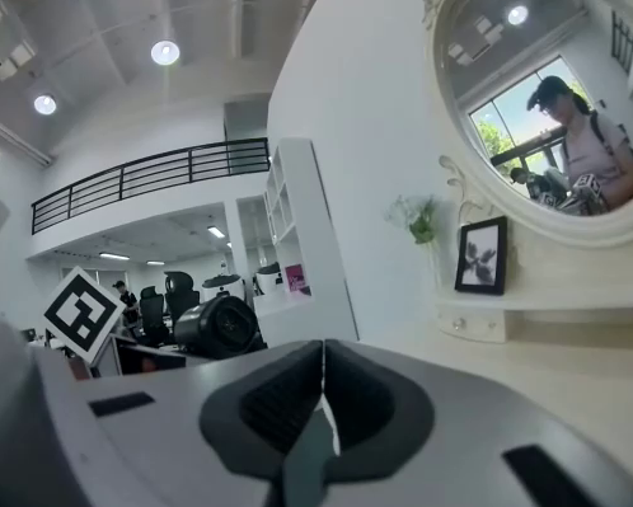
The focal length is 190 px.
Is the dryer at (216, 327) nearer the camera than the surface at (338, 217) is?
yes

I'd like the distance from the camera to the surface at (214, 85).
Looks like 3.181 metres.

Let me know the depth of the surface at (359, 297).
It's 1.153 metres away.

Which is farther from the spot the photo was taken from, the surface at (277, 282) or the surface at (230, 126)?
The surface at (230, 126) is further away.

